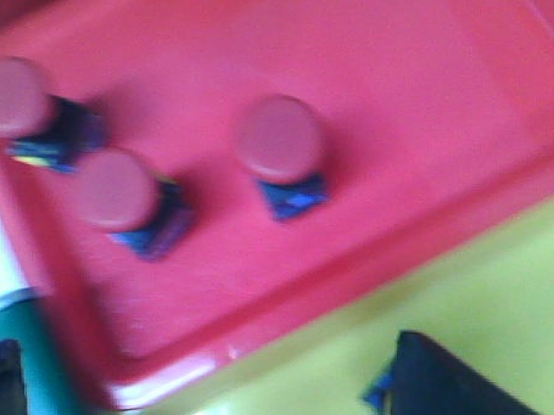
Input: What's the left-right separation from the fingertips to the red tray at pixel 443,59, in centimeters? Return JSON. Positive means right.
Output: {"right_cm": 12.3}
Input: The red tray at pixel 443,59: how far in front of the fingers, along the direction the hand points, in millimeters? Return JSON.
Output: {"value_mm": 236}
